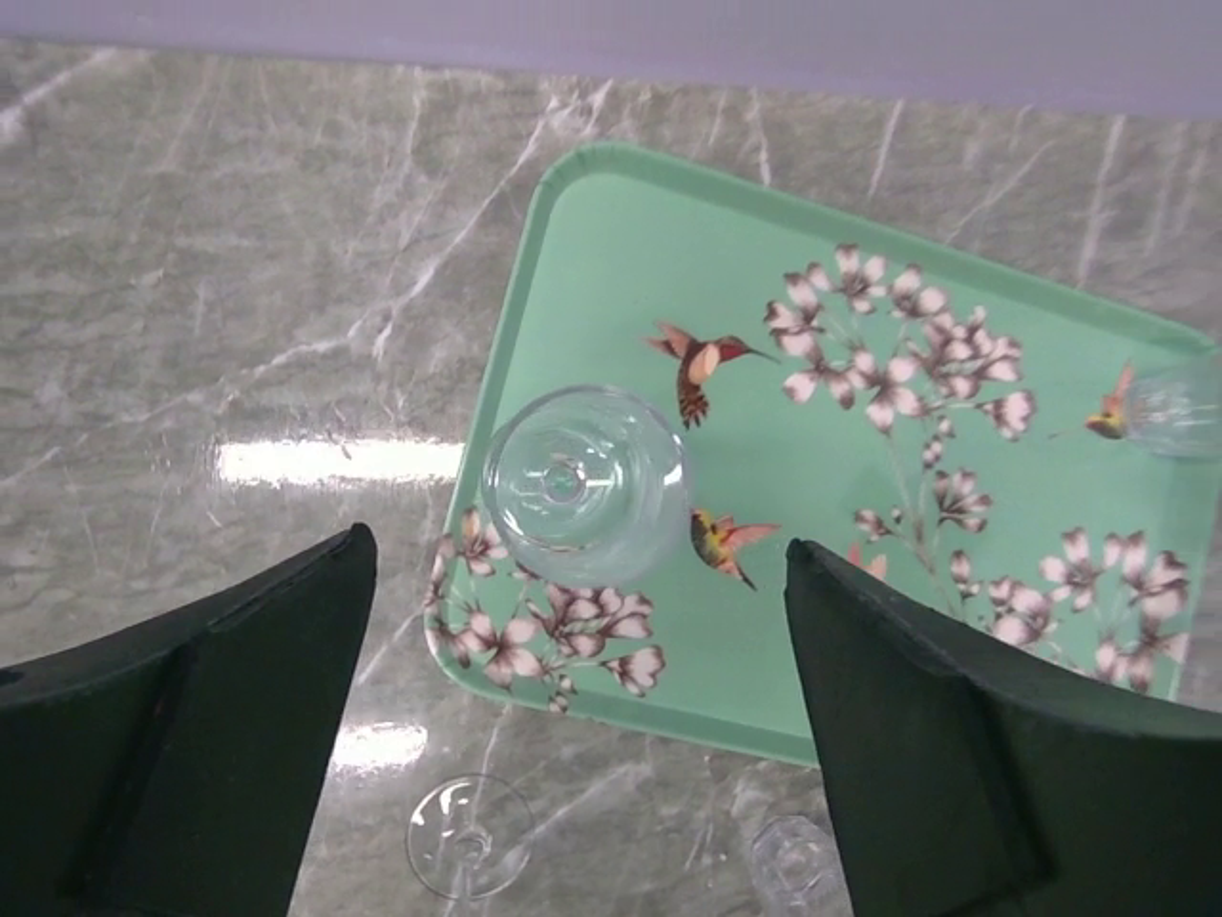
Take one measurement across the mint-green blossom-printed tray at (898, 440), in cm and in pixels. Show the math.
True size ≈ 45.0 cm
Edge pixels: (480, 400), (1198, 591)
Size in the image = √((1198 − 480)² + (591 − 400)²) = 743 px
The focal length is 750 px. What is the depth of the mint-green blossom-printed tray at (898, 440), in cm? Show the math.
Distance from the camera = focal length × true size / size in the image = 750 × 45.0 / 743 = 45.4 cm
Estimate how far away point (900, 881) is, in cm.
9.2
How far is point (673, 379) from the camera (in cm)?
42.3
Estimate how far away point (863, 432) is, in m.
0.44
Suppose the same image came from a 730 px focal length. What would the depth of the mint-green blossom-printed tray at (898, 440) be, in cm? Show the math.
Distance from the camera = focal length × true size / size in the image = 730 × 45.0 / 743 = 44.2 cm
